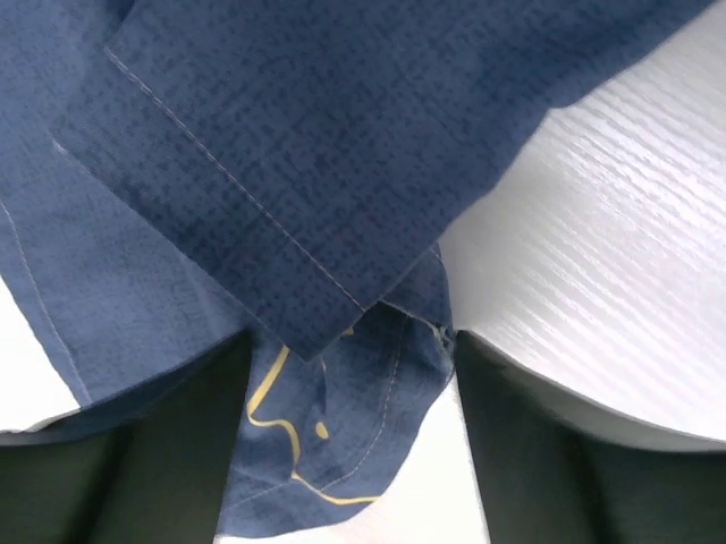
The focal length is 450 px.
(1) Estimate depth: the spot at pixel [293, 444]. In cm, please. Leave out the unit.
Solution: 16.4
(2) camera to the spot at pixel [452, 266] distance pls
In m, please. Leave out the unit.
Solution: 0.143
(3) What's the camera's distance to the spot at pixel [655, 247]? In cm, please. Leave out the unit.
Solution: 12.5
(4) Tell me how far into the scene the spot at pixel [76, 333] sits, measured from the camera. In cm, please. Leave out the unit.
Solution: 18.4
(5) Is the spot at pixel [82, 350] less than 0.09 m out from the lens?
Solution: No
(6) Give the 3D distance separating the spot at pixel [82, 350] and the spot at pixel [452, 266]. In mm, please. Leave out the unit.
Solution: 158
